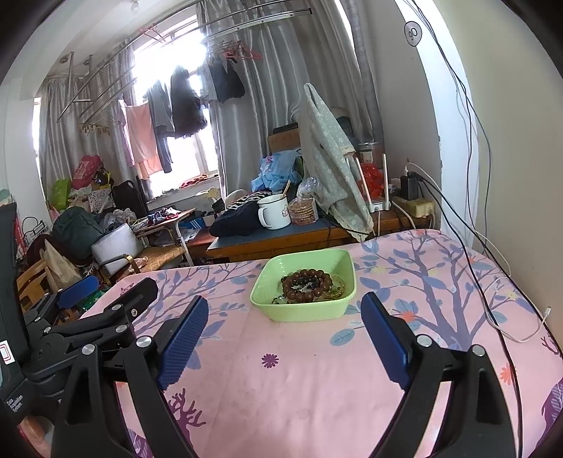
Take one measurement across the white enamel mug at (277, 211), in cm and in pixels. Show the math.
Actual size ≈ 8.9 cm
Edges: (258, 215), (288, 209)
Size in the image = √((288 - 258)² + (215 - 209)²) = 31 px
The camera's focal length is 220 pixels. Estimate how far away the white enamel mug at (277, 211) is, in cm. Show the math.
Distance = focal length · actual size / size in the image = 220 · 8.9 / 31 = 63.2 cm
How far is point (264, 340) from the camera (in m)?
0.319
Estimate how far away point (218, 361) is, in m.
0.290
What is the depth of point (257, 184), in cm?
122.9
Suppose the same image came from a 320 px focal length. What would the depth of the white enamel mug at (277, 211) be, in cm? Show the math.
Distance = focal length · actual size / size in the image = 320 · 8.9 / 31 = 91.9 cm
